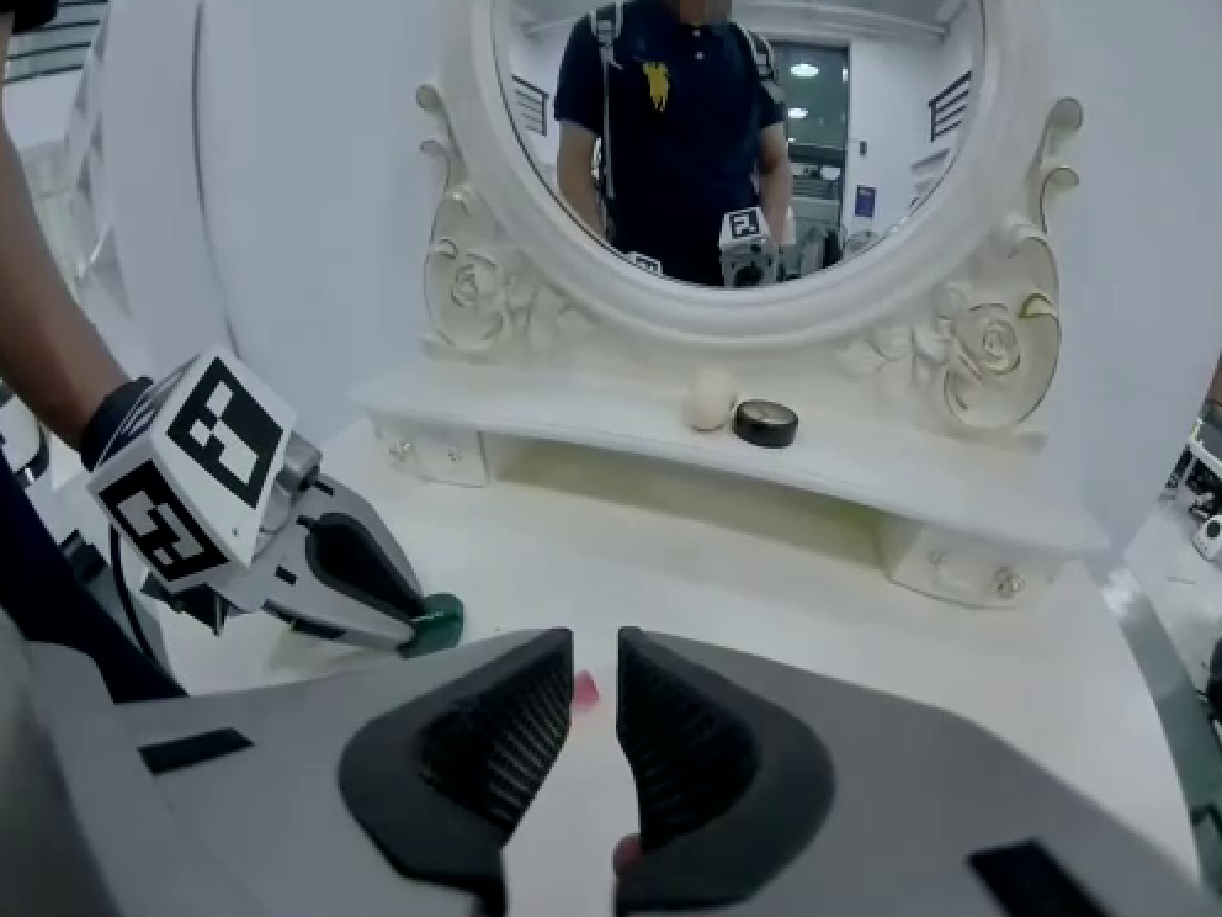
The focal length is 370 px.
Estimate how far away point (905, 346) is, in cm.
26.0
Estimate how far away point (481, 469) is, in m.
0.370
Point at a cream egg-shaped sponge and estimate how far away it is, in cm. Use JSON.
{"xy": [710, 400], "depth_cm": 27.6}
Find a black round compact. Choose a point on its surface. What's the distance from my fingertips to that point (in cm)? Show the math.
Where the fingertips would meet: pixel (571, 622), depth: about 10.7 cm
Black round compact: pixel (769, 420), depth: about 26.3 cm
Forward = object depth - fingertip depth = 26.3 - 10.7 = 15.6 cm
Right of the fingertips: about 13.8 cm
Down from the fingertips: about -7.3 cm
Distance = sqrt(forward^2 + right^2 + down^2) = sqrt(15.6^2 + 13.8^2 + (-7.3)^2) = 22.1 cm
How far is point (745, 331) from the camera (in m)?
0.301
